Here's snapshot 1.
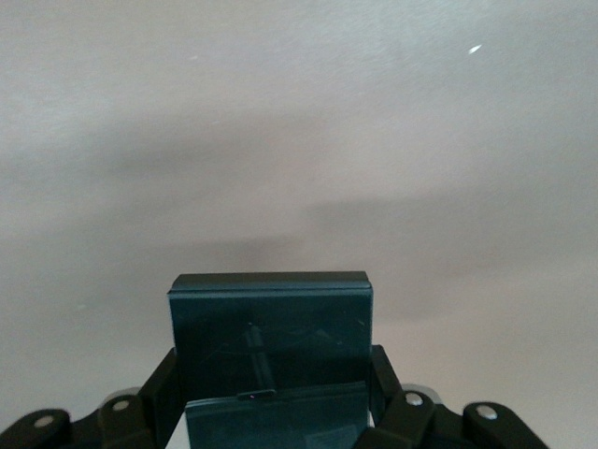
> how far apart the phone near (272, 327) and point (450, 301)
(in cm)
I get 15.9 centimetres.
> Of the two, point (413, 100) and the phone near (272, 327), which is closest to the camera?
That would be the phone near (272, 327).
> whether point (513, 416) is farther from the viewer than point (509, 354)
No.
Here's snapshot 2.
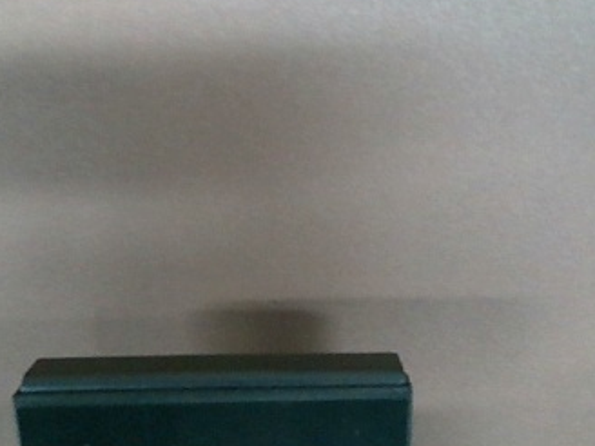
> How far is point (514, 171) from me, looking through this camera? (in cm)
Roughly 16.0 centimetres from the viewpoint.
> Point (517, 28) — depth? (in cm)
Approximately 15.2 centimetres.
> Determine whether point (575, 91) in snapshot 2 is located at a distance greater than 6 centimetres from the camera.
Yes.
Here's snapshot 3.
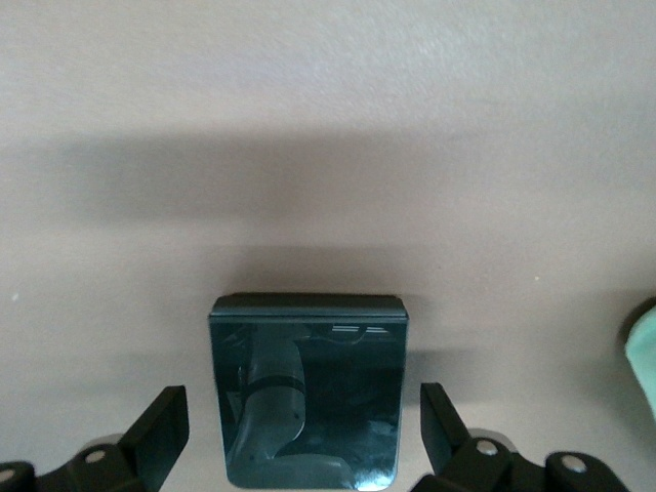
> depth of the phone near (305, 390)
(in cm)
About 14.7 centimetres from the camera.
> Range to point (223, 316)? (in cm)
Looks like 14.1 centimetres.
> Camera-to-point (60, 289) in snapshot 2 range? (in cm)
That's 16.7 centimetres.
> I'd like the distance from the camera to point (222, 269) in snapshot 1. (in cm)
That's 22.5 centimetres.
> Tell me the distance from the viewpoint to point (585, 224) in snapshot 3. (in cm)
About 14.4 centimetres from the camera.
